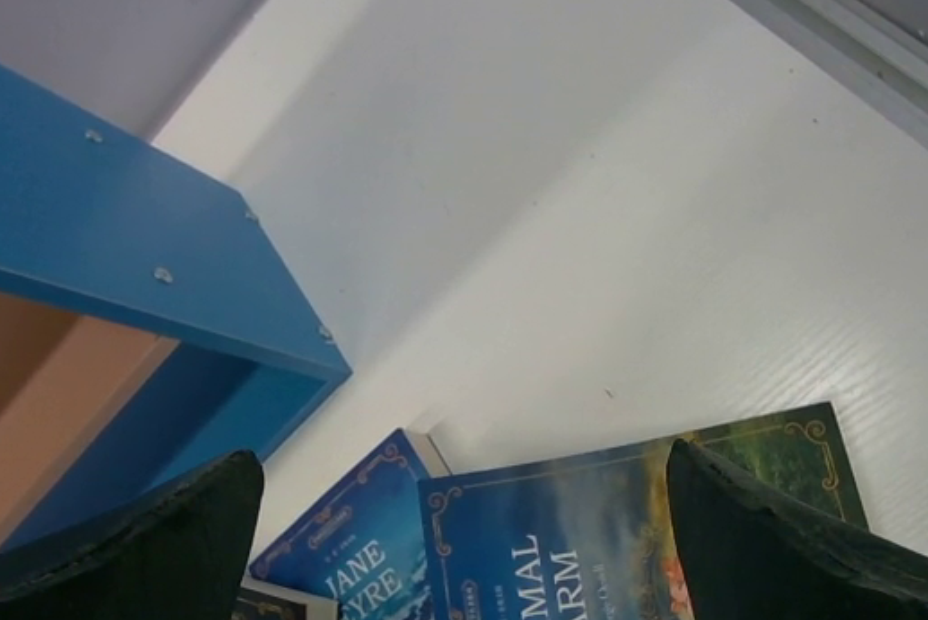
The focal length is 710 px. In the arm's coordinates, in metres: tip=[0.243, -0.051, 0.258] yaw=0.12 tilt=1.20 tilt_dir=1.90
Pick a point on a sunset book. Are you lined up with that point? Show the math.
Sunset book: pixel (564, 619)
Spot straight below the gripper: (698, 521)
Error right in the picture ≈ -0.058 m
Error up in the picture ≈ -0.043 m
Picture right, in the arm's axes = (cos(yaw), sin(yaw)) = (cos(0.12), sin(0.12)) = (0.993, 0.120)
Picture up, in the arm's axes = (-sin(yaw), cos(yaw)) = (-0.120, 0.993)
Move = error right × picture right + error up × picture up = -0.058 × (0.993, 0.120) + (-0.043) × (-0.120, 0.993) = (-0.052, -0.050) m
Goal = tip + move = (0.243, -0.051) + (-0.052, -0.050) = (0.191, -0.101) m
Distance to move = √((-0.052)² + (-0.050)²) = 0.072 m
Lined up (within 0.02 m)? 0.072 ≥ 0.02, so no
